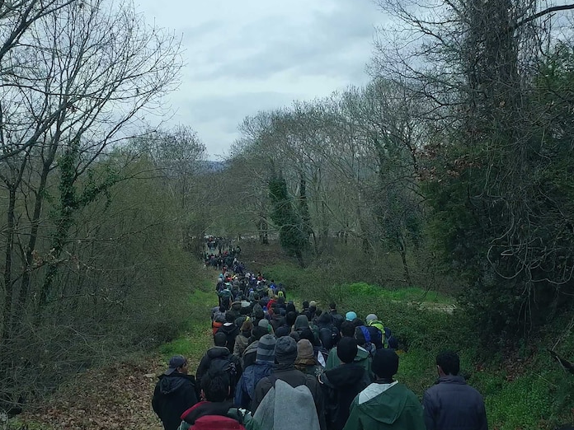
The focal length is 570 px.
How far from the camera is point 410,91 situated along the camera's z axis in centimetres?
1506

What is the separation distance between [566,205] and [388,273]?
60.1 feet

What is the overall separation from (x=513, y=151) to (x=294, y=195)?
33465 mm

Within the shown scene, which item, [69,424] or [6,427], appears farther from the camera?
[69,424]

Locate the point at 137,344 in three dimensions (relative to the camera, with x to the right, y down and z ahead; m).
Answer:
(-4.66, 4.05, 17.71)

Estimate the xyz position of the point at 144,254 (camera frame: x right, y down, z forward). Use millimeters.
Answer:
(-4773, 1313, 19048)

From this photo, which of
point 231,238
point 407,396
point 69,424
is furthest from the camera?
point 231,238

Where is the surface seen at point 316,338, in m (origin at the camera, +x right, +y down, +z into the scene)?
(0.43, 1.82, 8.42)

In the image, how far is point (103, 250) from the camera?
16680mm

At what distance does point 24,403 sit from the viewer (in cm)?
1036

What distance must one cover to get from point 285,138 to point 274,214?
5.77 meters

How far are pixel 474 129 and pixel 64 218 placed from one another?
27.7ft

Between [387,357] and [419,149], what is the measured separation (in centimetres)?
874

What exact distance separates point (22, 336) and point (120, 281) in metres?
6.69

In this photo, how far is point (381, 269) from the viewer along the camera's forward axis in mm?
28043

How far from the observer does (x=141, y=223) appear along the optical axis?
18.7 metres

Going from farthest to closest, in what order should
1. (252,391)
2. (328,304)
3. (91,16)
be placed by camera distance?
1. (328,304)
2. (91,16)
3. (252,391)

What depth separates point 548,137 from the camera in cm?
1013

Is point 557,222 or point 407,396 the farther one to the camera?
point 557,222

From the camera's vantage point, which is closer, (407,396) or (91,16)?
(407,396)

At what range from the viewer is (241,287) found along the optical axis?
2450 centimetres

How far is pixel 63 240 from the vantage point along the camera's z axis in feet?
39.0

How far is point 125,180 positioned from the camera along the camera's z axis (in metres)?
18.2
